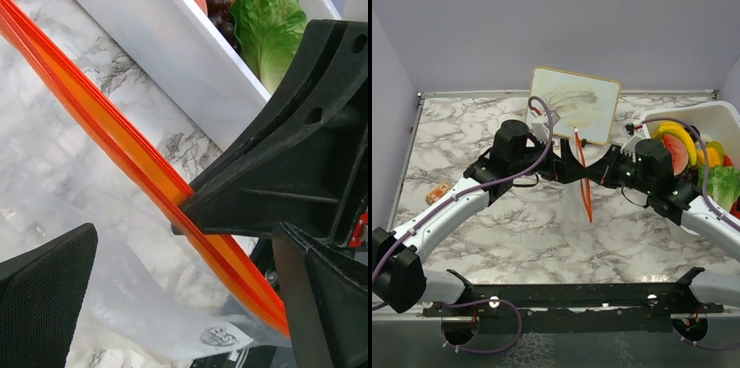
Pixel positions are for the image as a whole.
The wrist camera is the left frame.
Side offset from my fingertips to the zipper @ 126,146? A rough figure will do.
My estimate is 1 inch to the left.

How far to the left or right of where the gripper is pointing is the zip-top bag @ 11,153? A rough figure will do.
That's 7 inches to the left.

